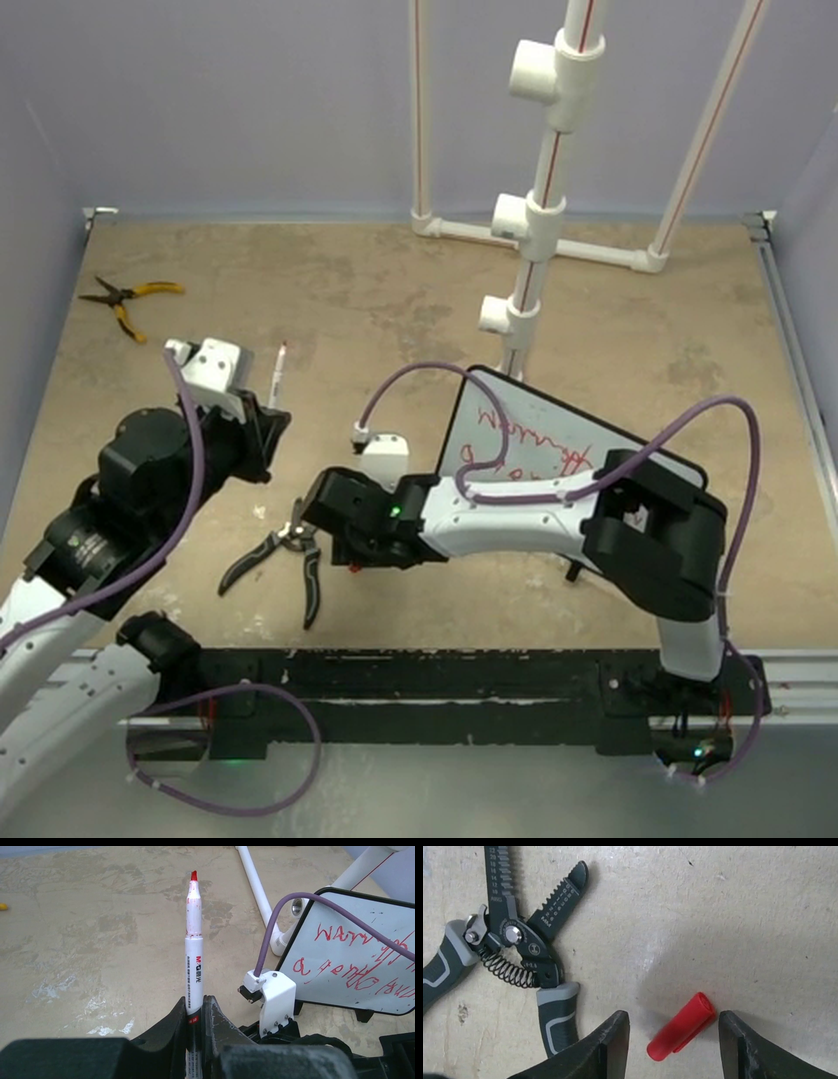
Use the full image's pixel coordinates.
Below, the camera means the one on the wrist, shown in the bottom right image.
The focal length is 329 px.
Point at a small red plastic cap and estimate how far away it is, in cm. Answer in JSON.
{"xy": [681, 1027], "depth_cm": 15.4}
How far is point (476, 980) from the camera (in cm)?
18.0
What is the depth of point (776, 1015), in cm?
14.9
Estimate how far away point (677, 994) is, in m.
0.156
